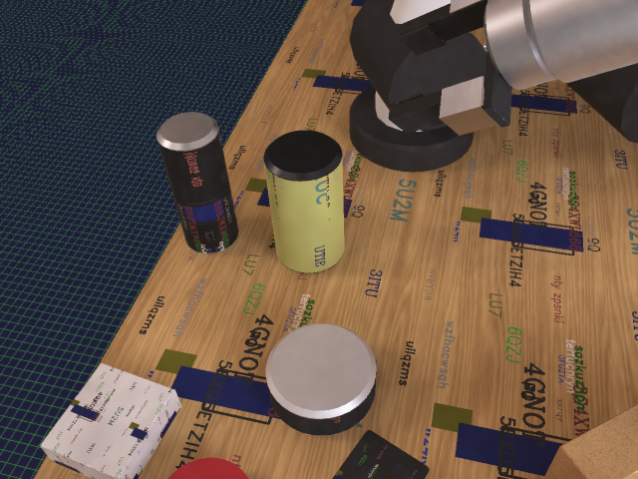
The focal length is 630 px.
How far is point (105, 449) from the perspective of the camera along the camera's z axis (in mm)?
448

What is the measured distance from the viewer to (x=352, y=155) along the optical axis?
2.332 ft

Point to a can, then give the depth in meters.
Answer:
(198, 181), 0.543 meters

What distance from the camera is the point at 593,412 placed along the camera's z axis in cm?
48.0

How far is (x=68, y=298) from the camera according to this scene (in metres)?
1.540

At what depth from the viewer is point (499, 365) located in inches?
20.16

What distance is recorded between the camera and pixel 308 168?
507 mm

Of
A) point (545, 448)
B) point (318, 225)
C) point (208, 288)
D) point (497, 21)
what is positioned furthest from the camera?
point (208, 288)

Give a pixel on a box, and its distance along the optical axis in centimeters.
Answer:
(113, 425), 46.0 centimeters

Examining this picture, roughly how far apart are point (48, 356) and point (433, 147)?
1.120m

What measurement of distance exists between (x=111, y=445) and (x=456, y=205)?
0.396 m

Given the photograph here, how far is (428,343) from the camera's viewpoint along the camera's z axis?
53.0cm

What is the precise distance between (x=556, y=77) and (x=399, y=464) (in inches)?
11.25

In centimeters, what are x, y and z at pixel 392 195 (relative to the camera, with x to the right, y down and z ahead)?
(7.7, -4.7, 66.1)

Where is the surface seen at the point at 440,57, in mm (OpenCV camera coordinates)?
(115, -173, 597)

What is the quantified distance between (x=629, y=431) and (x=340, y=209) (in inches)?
10.99

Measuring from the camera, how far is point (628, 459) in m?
0.379

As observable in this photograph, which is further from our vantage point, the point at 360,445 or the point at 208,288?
the point at 208,288

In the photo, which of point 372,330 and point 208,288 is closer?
point 372,330
